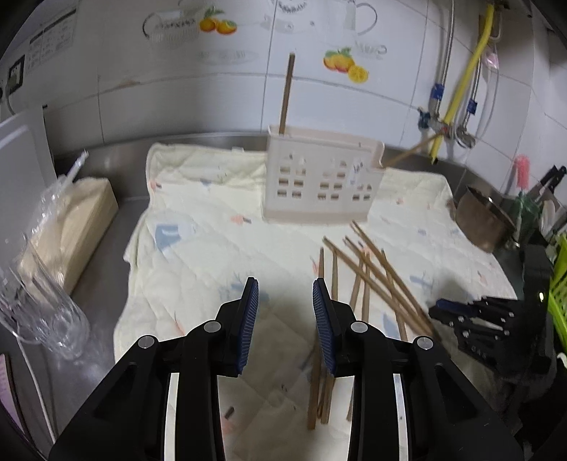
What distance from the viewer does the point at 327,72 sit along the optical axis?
0.33 m

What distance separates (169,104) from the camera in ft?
1.04

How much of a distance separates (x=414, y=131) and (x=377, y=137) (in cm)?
11.5

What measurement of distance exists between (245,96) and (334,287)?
344 mm

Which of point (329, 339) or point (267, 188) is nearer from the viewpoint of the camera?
point (329, 339)

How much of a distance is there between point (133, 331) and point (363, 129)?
0.52m

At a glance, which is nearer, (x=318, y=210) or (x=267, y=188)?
(x=267, y=188)

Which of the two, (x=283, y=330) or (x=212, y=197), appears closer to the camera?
(x=283, y=330)

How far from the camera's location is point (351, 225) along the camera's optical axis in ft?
1.25

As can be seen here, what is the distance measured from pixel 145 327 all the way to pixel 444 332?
14.49 inches

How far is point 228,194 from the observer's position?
388mm

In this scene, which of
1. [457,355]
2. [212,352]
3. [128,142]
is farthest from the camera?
[128,142]

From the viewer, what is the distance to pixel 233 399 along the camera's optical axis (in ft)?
0.51

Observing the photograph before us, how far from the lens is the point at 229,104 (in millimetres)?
345

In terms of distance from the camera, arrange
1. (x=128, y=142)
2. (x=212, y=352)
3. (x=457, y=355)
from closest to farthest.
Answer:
(x=212, y=352) < (x=457, y=355) < (x=128, y=142)

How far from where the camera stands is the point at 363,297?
26.3 cm

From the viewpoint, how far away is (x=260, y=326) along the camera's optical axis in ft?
0.73

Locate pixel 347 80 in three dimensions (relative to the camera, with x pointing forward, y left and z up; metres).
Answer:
(0.347, -0.123, 0.290)

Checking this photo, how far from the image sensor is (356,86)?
35.7 cm

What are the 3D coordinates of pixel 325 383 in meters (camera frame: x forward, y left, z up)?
(0.177, -0.040, -0.149)

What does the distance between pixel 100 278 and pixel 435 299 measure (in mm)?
490

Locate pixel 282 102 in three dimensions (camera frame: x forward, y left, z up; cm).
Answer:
(36.2, 0.3, 23.4)

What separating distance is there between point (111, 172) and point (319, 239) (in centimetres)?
41.6
